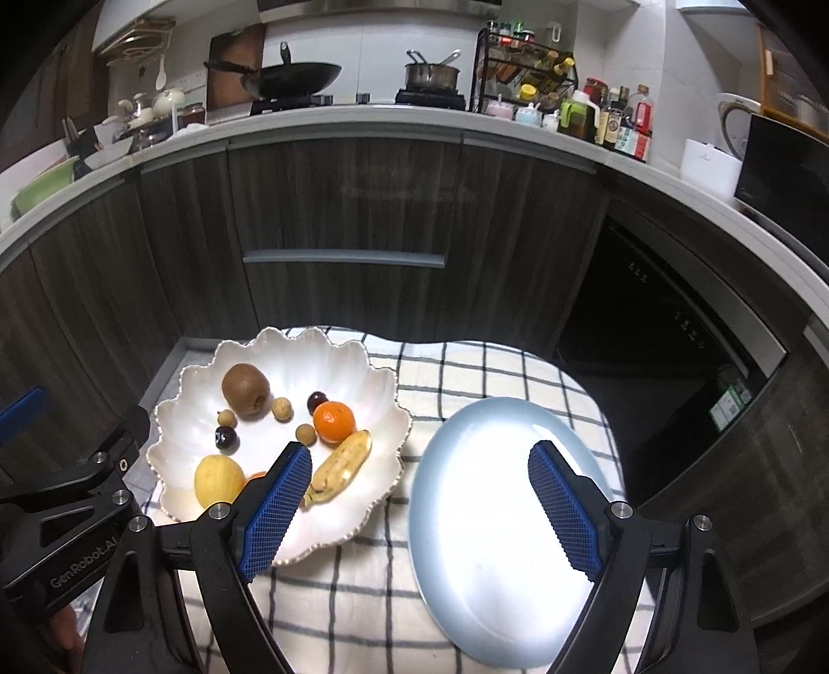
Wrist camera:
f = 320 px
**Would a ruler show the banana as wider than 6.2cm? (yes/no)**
No.

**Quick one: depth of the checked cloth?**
Relative to the camera, the checked cloth sits at a depth of 21.8cm.

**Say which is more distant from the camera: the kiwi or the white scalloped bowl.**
Comparing the kiwi with the white scalloped bowl, the object at greater depth is the white scalloped bowl.

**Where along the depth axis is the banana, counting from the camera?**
The estimated depth of the banana from the camera is 29.9cm.

